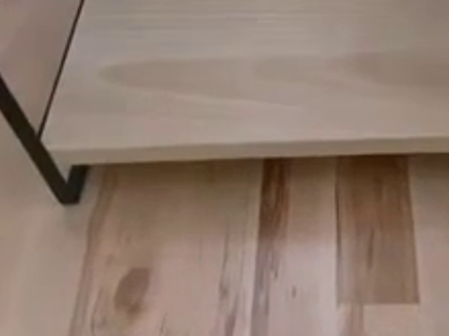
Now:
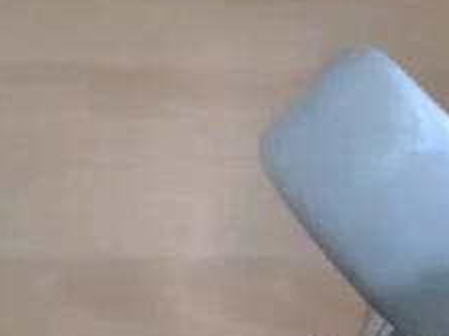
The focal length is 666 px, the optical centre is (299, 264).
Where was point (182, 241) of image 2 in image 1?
[327, 47]
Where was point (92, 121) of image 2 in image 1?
[265, 0]
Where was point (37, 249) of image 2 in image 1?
[237, 55]
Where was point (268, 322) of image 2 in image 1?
[386, 80]
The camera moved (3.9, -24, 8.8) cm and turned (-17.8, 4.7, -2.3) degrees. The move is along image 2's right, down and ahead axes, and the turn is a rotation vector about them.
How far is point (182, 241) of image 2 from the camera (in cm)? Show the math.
Same point in image 1: (327, 47)
Lens distortion: small
Without the rotation = (327, 47) rotated by (17.8, -4.7, 2.3) degrees = (287, -216)
Parallax in y = -216 - 241 = -457 px
Pixels from centre = -216 - 264 = -480 px
Depth = (focal length * move down - pixels from centre * move ahead) / parallax = (666 * (-24) - (-480) * 8.8) / (-457) = (-15984 - (-4224)) / (-457) = -11760 / (-457) = 25.7 cm
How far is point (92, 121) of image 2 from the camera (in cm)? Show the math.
Same point in image 1: (265, 0)
Lens distortion: small
Without the rotation = (265, 0) rotated by (17.8, -4.7, 2.3) degrees = (214, -290)
Parallax in y = -290 - 121 = -411 px
Pixels from centre = -290 - 264 = -554 px
Depth = (focal length * move down - pixels from centre * move ahead) / parallax = (666 * (-24) - (-554) * 8.8) / (-411) = (-15984 - (-4875.2)) / (-411) = -11108.8 / (-411) = 27.0 cm
